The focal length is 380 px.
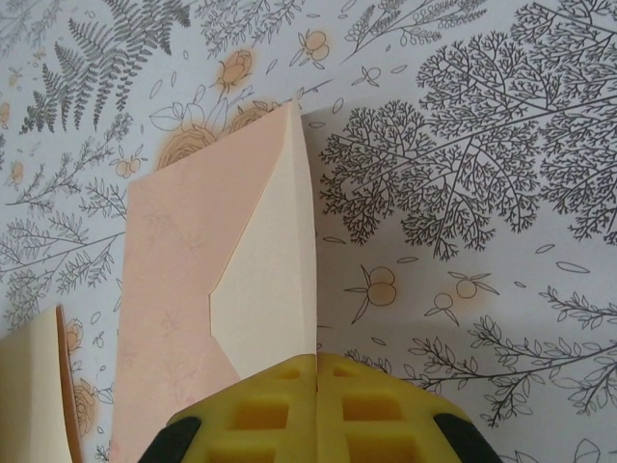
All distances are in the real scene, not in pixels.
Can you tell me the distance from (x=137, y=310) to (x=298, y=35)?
0.159 m

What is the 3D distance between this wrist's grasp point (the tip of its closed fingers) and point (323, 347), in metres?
0.057

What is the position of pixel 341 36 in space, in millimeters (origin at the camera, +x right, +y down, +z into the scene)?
(14, -89, 172)

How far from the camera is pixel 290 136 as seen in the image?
16.6 centimetres

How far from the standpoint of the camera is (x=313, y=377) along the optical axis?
0.256 feet

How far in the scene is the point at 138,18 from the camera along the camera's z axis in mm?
236

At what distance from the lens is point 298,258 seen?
5.95 inches

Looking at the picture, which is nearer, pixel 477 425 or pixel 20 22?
pixel 477 425

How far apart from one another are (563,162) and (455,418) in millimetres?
105

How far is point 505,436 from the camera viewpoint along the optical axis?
0.395 feet

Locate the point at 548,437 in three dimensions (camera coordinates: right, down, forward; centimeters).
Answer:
(7.4, 6.4, 11.6)

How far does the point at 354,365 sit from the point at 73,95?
0.265 meters

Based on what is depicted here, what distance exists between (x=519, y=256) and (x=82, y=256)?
224 millimetres

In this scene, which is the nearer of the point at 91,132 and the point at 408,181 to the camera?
the point at 408,181

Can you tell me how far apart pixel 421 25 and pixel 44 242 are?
0.246 m

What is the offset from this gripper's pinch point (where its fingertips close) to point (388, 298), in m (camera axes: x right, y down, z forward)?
(0.028, -0.010, 0.050)

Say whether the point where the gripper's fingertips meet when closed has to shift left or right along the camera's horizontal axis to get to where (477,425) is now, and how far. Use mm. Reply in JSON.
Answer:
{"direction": "right", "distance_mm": 54}

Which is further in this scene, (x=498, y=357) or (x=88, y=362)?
(x=88, y=362)

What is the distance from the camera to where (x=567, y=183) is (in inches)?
4.94

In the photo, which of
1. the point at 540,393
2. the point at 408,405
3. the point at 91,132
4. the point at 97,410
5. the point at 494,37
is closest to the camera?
the point at 408,405

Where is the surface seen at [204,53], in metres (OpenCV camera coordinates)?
(-0.059, -0.098, 0.206)

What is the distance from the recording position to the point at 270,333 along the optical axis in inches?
6.01

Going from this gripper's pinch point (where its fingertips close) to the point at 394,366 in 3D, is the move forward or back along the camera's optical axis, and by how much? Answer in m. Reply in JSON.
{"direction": "forward", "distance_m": 0.044}

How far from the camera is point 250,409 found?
7.2 centimetres

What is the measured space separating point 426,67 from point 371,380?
12.9 cm

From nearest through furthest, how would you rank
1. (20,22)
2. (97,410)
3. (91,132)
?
(97,410)
(91,132)
(20,22)

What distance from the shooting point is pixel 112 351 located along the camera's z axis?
0.641 ft
